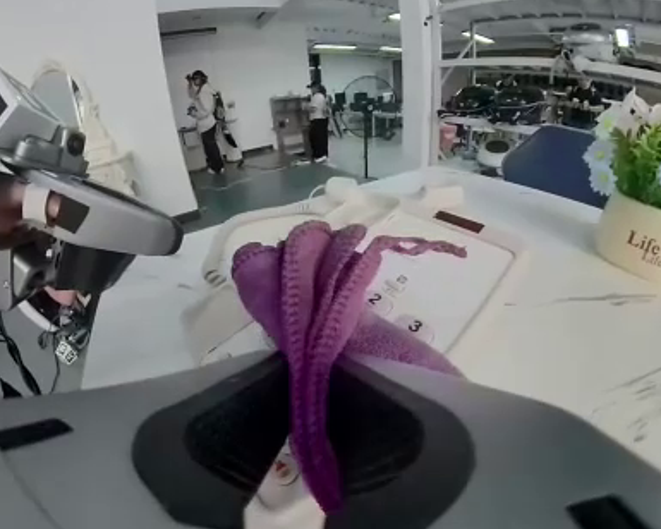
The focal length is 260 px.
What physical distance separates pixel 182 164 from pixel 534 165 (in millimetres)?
2380

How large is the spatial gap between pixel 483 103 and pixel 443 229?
203.1 centimetres

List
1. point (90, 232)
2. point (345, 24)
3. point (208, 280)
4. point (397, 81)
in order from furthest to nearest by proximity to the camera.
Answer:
point (397, 81) > point (345, 24) > point (208, 280) > point (90, 232)

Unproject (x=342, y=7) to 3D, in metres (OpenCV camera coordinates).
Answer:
(0.271, -4.183, 3.034)

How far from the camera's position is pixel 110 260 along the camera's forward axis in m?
0.150

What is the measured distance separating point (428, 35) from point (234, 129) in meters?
3.812

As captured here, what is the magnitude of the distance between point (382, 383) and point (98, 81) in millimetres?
2466

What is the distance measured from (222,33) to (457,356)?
17.147 ft

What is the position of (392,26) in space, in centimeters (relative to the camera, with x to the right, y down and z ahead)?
(134.5, -470.8, 385.9)

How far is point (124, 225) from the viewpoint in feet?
0.422

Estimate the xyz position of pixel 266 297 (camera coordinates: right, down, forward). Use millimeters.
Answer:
(-27, 14, 108)

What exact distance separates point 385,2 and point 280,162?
3.279m

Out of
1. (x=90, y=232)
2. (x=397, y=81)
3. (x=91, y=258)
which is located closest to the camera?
(x=90, y=232)

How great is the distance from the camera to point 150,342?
190mm

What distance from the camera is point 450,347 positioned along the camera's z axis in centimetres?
12.4

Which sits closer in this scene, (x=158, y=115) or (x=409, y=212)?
(x=409, y=212)

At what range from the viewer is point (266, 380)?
0.084m

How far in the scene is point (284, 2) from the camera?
2469 millimetres

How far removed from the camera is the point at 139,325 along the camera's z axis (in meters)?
0.205

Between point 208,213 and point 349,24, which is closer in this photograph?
point 208,213

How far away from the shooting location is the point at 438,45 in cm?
145.7

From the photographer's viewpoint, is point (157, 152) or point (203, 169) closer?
point (157, 152)

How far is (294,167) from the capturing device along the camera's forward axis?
12.062ft
